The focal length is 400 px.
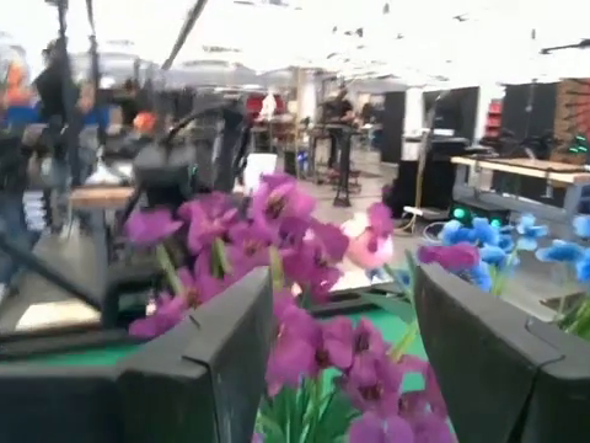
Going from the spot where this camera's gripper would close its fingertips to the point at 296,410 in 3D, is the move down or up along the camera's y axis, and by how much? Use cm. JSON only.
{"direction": "down", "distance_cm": 9.8}

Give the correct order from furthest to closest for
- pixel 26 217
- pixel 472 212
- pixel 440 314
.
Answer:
pixel 472 212
pixel 26 217
pixel 440 314

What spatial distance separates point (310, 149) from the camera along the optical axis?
5446mm

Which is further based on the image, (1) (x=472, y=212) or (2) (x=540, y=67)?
(2) (x=540, y=67)

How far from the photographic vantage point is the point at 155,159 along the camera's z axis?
40.1 centimetres

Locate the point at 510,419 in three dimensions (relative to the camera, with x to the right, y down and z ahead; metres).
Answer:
(0.036, 0.032, 0.065)

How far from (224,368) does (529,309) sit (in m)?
2.93

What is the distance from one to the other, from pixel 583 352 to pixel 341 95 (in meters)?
5.43

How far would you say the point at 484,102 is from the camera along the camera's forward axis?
12.849 feet

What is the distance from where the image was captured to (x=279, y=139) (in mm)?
5499

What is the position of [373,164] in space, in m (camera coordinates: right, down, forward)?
(1.041, -0.763, 5.277)

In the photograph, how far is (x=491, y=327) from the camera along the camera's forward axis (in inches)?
2.71

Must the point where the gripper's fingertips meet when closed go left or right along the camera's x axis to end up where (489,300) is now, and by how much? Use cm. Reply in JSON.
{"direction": "right", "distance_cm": 2.7}

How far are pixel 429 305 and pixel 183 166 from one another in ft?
1.10

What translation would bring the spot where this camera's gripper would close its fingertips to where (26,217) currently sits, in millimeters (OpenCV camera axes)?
(-1214, -37, 1676)

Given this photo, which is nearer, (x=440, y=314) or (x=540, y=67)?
(x=440, y=314)

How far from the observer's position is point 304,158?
5483mm

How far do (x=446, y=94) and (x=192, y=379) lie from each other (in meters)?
4.30

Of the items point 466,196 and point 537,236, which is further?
point 466,196

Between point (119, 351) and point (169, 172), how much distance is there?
0.38 meters

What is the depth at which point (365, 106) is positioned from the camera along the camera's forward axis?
5.12 m

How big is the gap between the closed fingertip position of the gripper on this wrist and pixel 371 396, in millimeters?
111

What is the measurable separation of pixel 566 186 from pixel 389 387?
3370 millimetres

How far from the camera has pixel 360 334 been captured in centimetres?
19.5

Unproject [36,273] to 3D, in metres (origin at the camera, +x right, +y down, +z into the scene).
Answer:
(-0.376, 0.076, 0.580)

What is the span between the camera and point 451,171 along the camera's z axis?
404.0 centimetres

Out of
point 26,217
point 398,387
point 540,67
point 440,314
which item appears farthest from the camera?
point 540,67
